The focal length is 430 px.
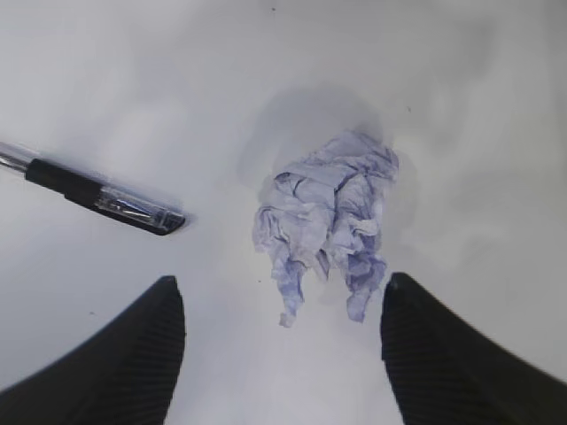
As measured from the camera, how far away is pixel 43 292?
20.5 centimetres

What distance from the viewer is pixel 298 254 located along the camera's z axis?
0.598 feet

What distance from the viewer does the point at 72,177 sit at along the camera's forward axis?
0.189 metres

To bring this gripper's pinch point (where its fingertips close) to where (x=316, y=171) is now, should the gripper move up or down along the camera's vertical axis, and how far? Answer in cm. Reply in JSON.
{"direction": "up", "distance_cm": 3.6}

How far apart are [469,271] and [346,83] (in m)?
0.119

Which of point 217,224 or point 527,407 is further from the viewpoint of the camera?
point 217,224

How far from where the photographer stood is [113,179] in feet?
0.649

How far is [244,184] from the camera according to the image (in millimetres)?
206

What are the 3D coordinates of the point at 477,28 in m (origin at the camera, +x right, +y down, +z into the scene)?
(0.090, -0.078, 0.205)

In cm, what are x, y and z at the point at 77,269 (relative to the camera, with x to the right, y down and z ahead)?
(-9.7, 3.5, 20.5)

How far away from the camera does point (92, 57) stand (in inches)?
7.34

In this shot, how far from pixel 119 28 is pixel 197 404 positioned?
186 mm

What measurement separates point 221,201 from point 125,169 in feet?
0.150

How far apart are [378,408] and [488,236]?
0.367 feet

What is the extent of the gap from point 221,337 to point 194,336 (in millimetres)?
13

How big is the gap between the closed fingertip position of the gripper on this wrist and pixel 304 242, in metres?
0.056

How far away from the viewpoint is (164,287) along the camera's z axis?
10.7 centimetres

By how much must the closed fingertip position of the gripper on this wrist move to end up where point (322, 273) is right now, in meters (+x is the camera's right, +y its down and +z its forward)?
(0.018, 0.009, 0.073)

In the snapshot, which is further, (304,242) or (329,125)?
(329,125)

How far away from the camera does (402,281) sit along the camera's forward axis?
0.110 meters

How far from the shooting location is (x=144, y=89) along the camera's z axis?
192 mm

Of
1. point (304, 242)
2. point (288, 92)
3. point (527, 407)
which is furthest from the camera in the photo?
point (288, 92)

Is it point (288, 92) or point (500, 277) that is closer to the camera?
point (288, 92)

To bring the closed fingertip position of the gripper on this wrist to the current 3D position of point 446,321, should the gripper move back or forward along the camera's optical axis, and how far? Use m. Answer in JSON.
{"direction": "back", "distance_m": 0.031}

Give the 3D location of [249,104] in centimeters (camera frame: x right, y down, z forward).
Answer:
(-1.6, -4.2, 19.9)

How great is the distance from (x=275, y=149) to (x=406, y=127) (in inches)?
2.52

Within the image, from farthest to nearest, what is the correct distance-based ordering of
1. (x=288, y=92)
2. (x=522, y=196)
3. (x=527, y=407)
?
(x=522, y=196) → (x=288, y=92) → (x=527, y=407)
